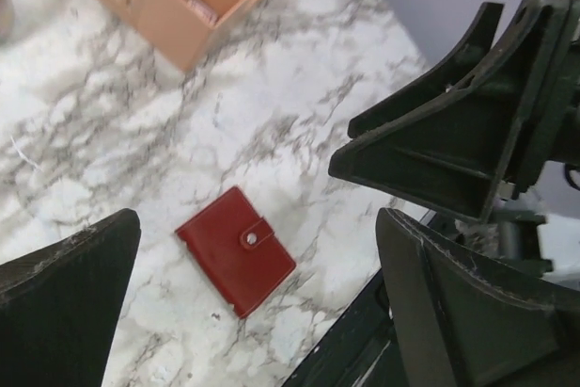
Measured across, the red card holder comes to 10.3 centimeters.
